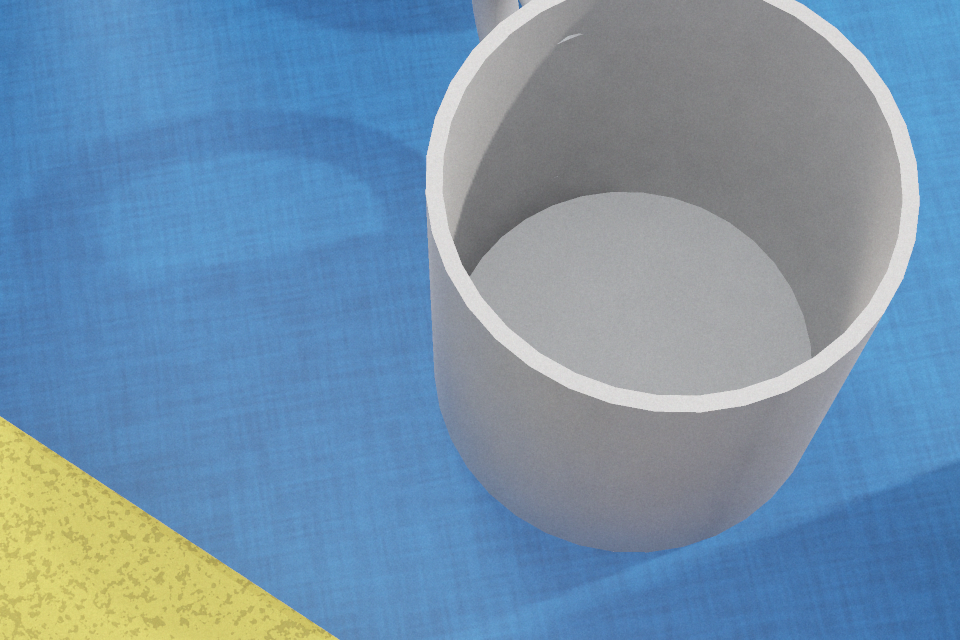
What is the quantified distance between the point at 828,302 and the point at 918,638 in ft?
0.244

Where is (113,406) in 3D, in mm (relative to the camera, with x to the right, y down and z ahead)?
(-82, 19, 411)

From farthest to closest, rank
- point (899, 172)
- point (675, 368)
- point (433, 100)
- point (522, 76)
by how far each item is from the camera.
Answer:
point (433, 100) → point (675, 368) → point (522, 76) → point (899, 172)

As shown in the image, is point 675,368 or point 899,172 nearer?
point 899,172

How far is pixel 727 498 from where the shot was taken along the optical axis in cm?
37.2

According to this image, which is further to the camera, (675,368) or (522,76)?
(675,368)

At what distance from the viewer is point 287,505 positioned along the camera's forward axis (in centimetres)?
40.3

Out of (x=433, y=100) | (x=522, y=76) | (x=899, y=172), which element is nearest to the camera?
(x=899, y=172)

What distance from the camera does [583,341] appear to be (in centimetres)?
41.3

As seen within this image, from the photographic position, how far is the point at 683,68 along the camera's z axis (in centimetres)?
37.1

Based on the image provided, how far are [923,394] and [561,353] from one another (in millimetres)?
82

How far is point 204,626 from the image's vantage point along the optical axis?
0.353 metres

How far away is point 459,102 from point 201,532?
12.3cm

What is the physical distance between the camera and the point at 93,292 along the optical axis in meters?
0.421

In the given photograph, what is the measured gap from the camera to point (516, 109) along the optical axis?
368 mm

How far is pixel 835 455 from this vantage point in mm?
408

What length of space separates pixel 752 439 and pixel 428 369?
0.102 meters

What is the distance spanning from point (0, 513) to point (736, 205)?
17.3 cm

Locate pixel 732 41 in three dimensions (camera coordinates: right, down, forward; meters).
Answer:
(0.049, -0.054, 0.357)

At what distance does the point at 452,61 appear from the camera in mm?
444

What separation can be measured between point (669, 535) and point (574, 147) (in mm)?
86

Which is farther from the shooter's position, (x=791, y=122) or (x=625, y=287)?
(x=625, y=287)

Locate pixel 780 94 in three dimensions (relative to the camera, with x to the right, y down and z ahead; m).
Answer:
(0.059, -0.045, 0.364)
